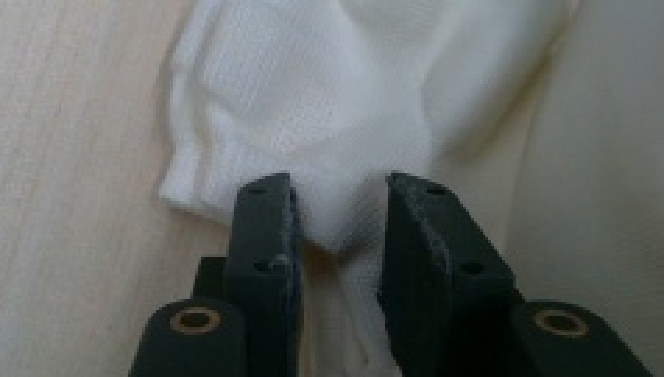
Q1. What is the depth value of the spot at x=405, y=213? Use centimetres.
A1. Approximately 8.9 cm.

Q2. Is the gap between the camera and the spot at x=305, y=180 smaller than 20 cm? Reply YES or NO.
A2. YES.

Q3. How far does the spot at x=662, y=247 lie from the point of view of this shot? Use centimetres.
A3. Approximately 7.2 cm.

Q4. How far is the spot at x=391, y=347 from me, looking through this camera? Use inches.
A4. Approximately 3.7 in.

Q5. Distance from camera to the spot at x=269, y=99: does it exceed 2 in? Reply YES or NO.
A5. YES.

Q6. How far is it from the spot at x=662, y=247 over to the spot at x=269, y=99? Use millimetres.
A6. Approximately 60 mm.

